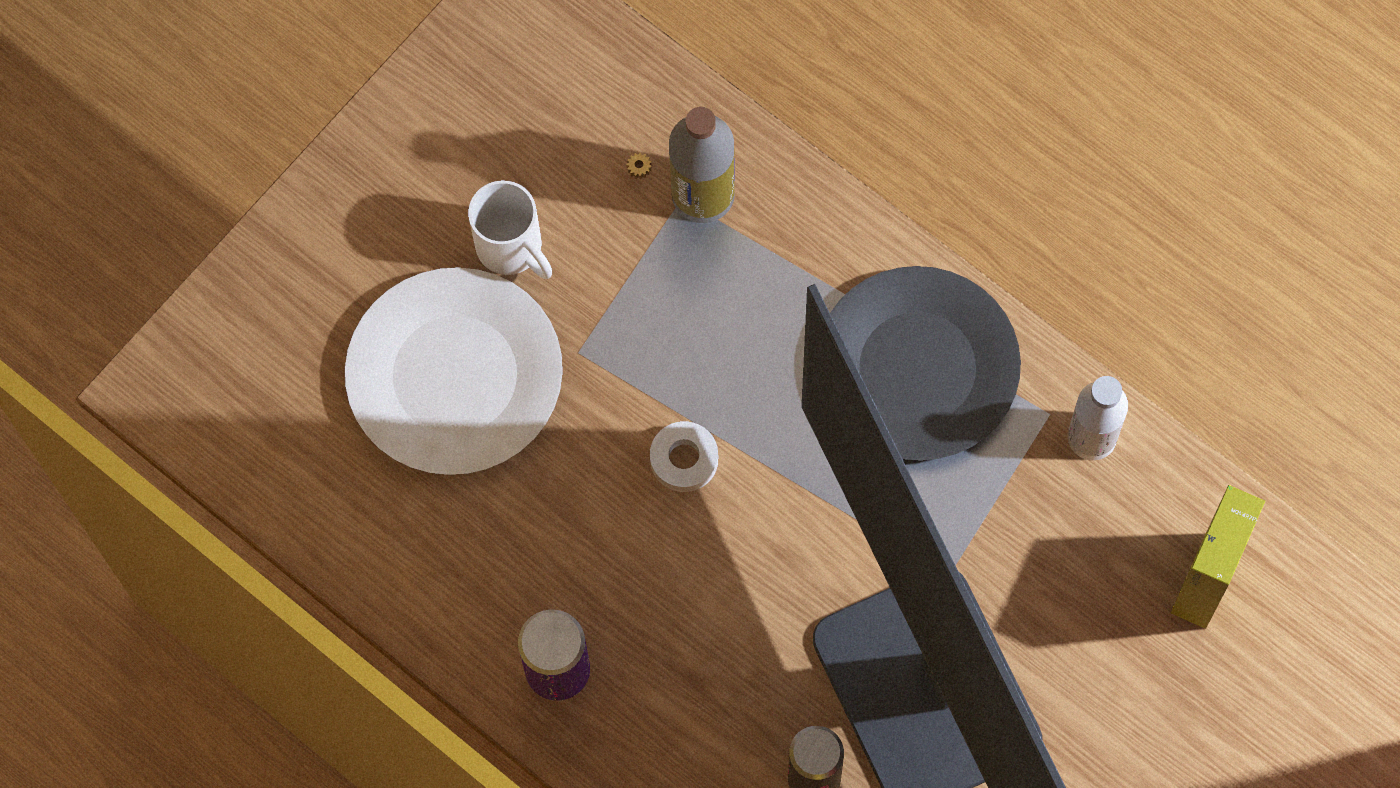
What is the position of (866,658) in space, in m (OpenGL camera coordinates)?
(0.168, -0.267, -3.518)

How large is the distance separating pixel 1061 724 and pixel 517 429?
0.633 meters

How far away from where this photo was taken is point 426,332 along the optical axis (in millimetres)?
3637

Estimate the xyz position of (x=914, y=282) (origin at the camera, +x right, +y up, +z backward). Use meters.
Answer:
(0.224, 0.116, -3.635)

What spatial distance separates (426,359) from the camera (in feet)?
11.904

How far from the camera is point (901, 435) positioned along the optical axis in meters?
3.588

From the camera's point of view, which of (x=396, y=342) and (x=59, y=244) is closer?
(x=396, y=342)

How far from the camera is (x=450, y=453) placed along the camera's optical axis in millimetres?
3588

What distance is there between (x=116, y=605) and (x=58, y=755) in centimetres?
19.5

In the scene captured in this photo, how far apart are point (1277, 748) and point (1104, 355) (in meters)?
0.925

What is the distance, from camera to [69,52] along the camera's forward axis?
446.7 centimetres

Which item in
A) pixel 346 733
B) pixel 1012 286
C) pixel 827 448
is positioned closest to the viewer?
pixel 827 448

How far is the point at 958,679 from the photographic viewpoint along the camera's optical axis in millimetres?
3264

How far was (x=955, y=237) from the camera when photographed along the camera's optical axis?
437.3cm

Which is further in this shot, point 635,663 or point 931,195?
point 931,195

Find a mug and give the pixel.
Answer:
(507, 229)

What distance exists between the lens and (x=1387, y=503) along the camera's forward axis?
167.73 inches

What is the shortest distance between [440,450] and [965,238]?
1019 mm
